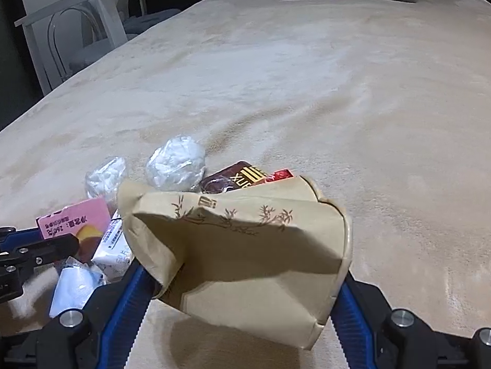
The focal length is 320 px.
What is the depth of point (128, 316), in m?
0.087
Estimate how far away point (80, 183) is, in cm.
33.1
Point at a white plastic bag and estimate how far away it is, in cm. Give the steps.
Location: (176, 166)
Edges: (147, 163), (205, 163)
Apparent span = 205 − 147 = 58 px
Actual span ≈ 5.5 cm
Depth = focal length × actual span ÷ apparent span = 320 × 5.5 ÷ 58 = 30.3 cm
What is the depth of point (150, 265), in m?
0.105
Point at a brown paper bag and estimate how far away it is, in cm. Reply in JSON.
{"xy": [260, 260], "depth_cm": 10.5}
